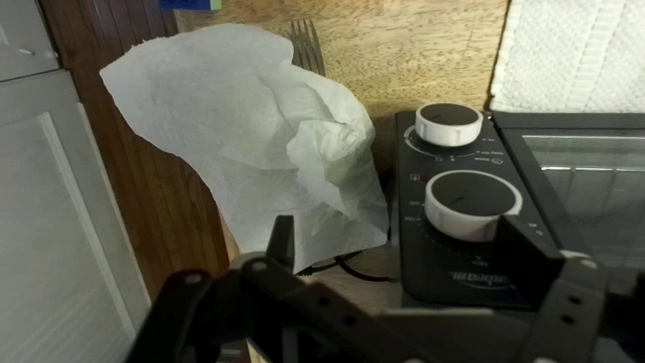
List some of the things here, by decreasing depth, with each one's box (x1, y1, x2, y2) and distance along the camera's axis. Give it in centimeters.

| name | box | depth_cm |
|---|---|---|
| white cabinet | [0, 71, 150, 363] | 140.5 |
| white cabinet | [0, 0, 59, 81] | 121.1 |
| white paper towel | [101, 24, 389, 271] | 31.5 |
| metal fork | [288, 20, 326, 76] | 30.4 |
| white paper towel | [490, 0, 645, 112] | 28.2 |

